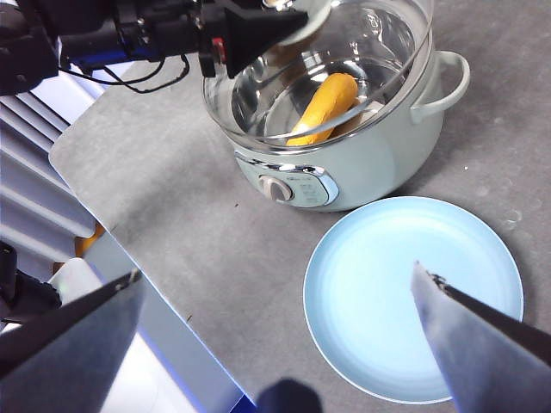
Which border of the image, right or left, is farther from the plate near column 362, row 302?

left

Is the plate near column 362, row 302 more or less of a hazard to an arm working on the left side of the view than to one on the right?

less

